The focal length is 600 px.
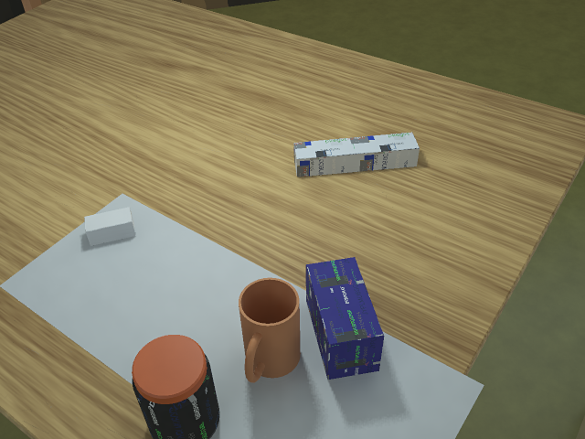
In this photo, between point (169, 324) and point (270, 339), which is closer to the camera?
point (270, 339)

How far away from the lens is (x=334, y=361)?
27.76 inches

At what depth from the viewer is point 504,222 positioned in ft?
3.029

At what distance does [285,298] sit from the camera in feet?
2.375

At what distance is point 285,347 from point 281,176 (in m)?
0.389

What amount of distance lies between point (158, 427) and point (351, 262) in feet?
1.013

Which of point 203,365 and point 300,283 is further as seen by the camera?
point 300,283

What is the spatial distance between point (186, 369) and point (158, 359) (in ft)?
0.108

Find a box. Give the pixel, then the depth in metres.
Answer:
(343, 318), 0.706 metres

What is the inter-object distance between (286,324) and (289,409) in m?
0.112

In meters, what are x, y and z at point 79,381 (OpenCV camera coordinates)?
(-0.265, 0.203, 0.733)

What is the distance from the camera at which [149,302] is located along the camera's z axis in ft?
2.699

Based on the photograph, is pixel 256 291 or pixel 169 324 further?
pixel 169 324

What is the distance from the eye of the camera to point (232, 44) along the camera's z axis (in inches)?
53.64

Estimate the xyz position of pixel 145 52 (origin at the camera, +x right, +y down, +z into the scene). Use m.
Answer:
(-0.335, -0.381, 1.348)

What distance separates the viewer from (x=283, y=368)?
72.4 cm

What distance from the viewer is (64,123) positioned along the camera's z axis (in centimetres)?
114.8

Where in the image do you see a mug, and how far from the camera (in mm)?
(270, 337), 676 mm

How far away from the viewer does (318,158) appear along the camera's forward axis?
3.247 feet
